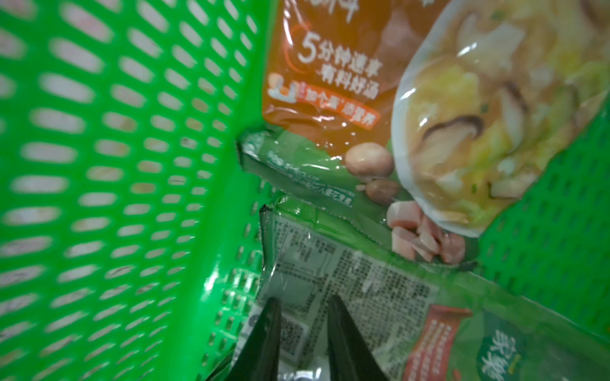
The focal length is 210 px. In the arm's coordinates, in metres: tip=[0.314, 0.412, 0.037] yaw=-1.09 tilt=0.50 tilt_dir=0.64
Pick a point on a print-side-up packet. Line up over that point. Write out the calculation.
Print-side-up packet: pixel (347, 283)
Where the gripper would land: (303, 307)
Offset right in the picture ≈ 0.019 m
Offset up in the picture ≈ 0.012 m
Picture right, in the arm's axes = (cos(yaw), sin(yaw)) = (cos(-1.09), sin(-1.09)) = (0.462, -0.887)
Picture up, in the arm's axes = (-sin(yaw), cos(yaw)) = (0.887, 0.462)
Move = offset right * picture right + offset up * picture up = 0.019 * (0.462, -0.887) + 0.012 * (0.887, 0.462) = (0.019, -0.011) m
Target = tip + move = (0.314, 0.412) + (0.019, -0.011) = (0.333, 0.401) m
Distance to move = sqrt(0.019^2 + (-0.011)^2) = 0.022 m
Lined up to begin with (within 0.02 m)? 0.022 >= 0.02, so no
